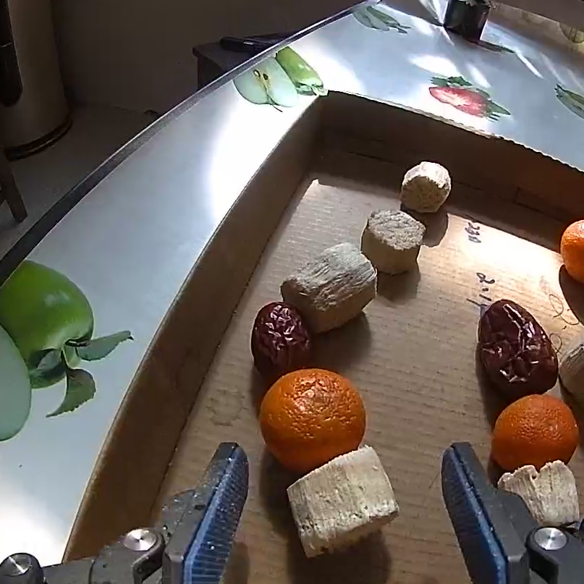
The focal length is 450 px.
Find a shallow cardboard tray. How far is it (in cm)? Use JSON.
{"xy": [239, 216], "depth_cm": 16.9}
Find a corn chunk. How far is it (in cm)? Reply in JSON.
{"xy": [342, 503], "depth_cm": 11.4}
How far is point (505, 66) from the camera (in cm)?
43.9
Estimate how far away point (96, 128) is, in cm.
147.4
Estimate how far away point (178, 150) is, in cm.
20.6
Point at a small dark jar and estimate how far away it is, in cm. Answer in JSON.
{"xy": [465, 11], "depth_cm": 45.8}
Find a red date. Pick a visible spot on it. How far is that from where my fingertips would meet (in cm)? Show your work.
Where the fingertips would meet: pixel (345, 451), depth ≈ 13.1 cm
Red date: pixel (281, 338), depth ≈ 15.2 cm
Ahead = object depth − fingertip depth = 15.2 − 13.1 = 2.1 cm
Right of the fingertips ≈ -2.2 cm
Down from the fingertips ≈ -3.4 cm
Straight-line distance = √(ahead² + right² + down²) = √(2.1² + (-2.2)² + (-3.4)²) = 4.6 cm
